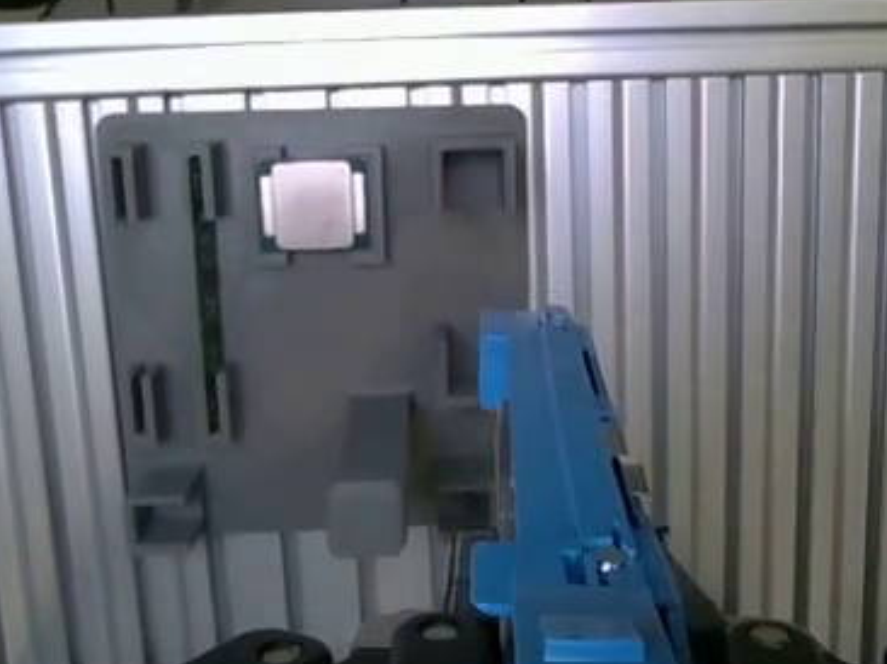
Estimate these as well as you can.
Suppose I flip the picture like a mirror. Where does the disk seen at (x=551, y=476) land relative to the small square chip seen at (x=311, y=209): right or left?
left

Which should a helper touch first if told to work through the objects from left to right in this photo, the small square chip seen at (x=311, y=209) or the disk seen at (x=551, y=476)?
the small square chip

